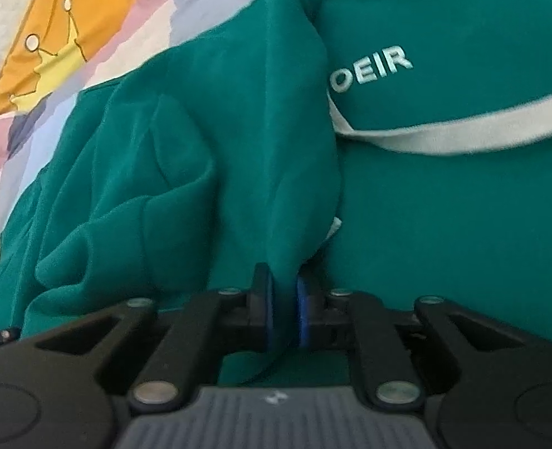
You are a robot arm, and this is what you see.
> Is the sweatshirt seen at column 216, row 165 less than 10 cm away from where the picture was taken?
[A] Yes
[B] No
[B]
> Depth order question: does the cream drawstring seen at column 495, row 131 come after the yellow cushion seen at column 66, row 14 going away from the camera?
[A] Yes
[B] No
[B]
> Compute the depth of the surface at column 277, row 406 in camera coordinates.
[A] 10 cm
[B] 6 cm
[B]
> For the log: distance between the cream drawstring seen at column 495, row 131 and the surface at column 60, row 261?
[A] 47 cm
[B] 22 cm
[B]
